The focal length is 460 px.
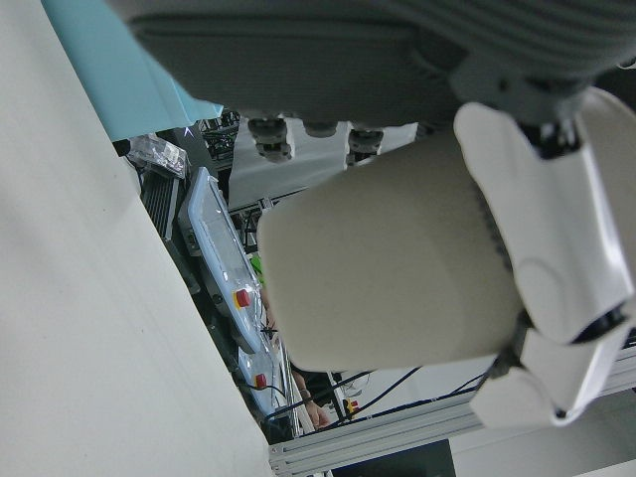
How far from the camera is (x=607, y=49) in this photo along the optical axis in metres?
0.063

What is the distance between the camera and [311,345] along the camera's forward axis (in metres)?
0.117

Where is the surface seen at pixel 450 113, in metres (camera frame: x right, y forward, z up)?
(0.028, 0.099, 0.026)

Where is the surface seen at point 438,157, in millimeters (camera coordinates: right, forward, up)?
(29, 113, 19)

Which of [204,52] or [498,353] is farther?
[498,353]

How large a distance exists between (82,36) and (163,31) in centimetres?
45.5

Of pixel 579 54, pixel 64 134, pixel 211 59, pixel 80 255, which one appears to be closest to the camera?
pixel 579 54

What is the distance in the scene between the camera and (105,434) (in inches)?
13.65

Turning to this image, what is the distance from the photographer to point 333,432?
29.69 inches

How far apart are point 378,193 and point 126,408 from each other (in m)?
0.357

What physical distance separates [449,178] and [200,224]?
61.4cm

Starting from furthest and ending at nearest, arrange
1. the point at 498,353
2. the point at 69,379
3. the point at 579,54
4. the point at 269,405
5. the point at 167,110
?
the point at 269,405 > the point at 167,110 > the point at 69,379 > the point at 498,353 > the point at 579,54

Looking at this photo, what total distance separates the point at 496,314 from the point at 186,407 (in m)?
0.465

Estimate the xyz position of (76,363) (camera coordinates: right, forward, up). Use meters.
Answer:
(-0.178, 0.335, -0.093)

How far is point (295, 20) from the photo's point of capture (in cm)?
7.4

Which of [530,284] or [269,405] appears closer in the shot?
[530,284]

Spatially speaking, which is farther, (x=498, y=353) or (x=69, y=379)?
(x=69, y=379)

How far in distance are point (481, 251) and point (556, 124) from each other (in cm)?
3.8

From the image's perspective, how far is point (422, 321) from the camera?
0.108 m

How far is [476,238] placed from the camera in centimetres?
10.5

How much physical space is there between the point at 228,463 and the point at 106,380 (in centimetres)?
26.6

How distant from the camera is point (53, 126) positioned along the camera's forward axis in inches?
15.49

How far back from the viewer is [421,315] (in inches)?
4.23
